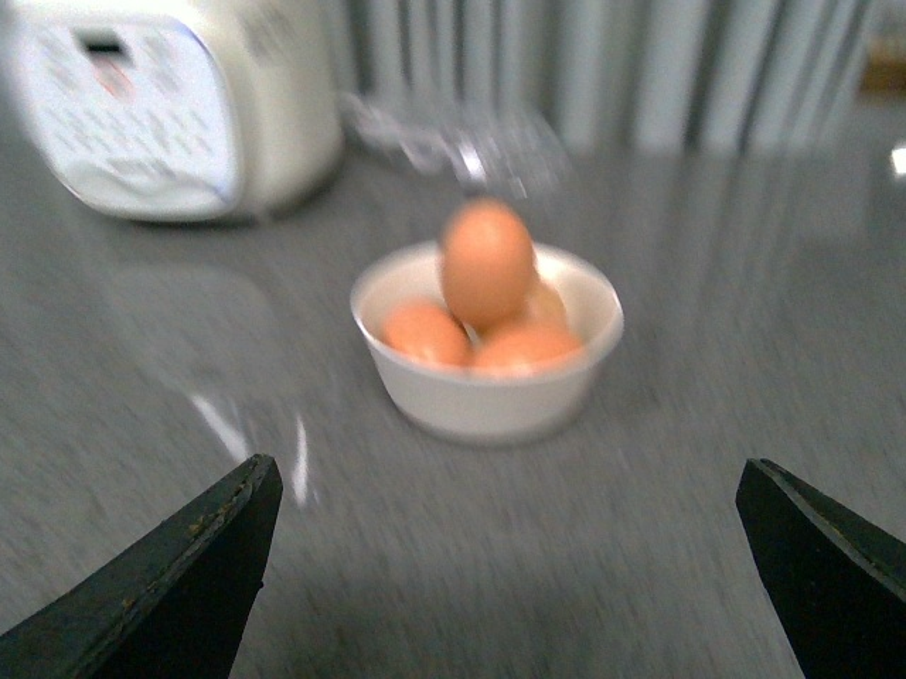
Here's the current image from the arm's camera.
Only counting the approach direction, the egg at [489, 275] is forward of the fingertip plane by 140 millimetres.
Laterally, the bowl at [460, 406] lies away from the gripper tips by 6 millimetres left.
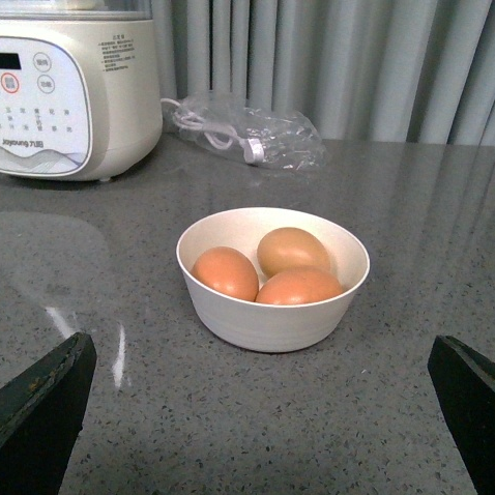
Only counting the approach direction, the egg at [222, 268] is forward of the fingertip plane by 136 millimetres.
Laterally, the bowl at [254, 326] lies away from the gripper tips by 10 millimetres right.
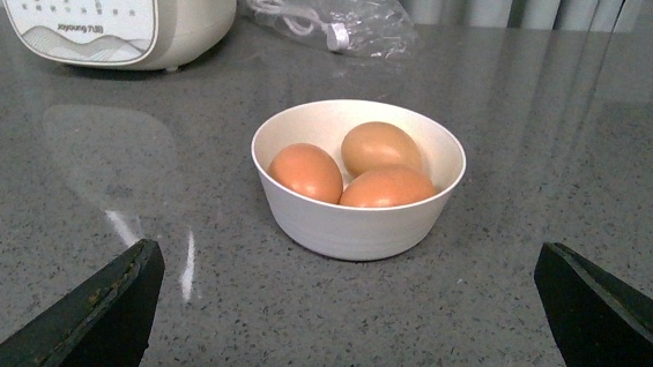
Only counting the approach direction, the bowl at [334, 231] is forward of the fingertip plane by 101 millimetres.
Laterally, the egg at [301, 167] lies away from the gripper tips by 10 millimetres left.
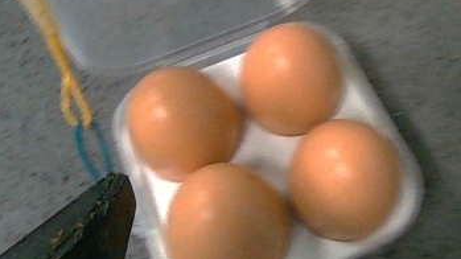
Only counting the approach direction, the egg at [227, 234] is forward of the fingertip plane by 37 millimetres.
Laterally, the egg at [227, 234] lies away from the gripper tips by 28 millimetres left.
